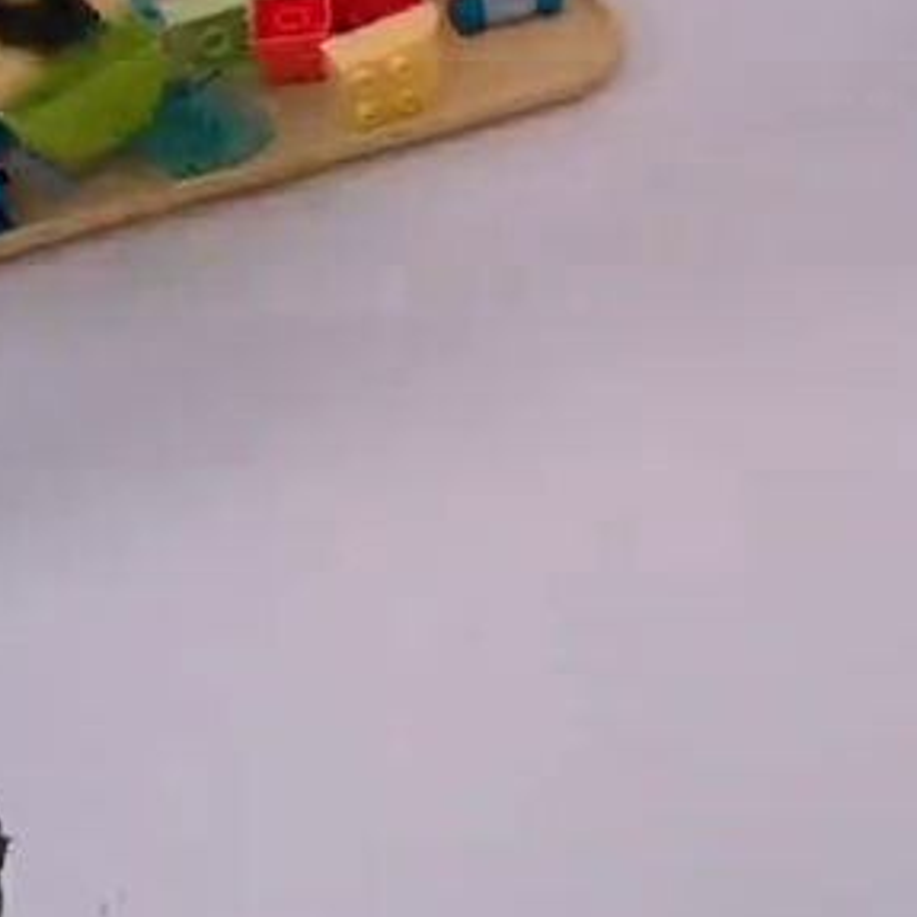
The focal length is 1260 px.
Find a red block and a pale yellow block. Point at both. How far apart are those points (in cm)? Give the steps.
Red block: pixel (295, 17), depth ≈ 50.8 cm
Pale yellow block: pixel (388, 62), depth ≈ 47.7 cm
Gap in the image plane ≈ 5.0 cm
Depth gap = 50.8 − 47.7 = 3.1 cm
Total distance = √(gap in the image plane² + depth gap²) = √(5.0² + 3.1²) = 5.9 cm
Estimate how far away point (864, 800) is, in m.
0.33
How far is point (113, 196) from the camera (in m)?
0.48
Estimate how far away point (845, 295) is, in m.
0.43
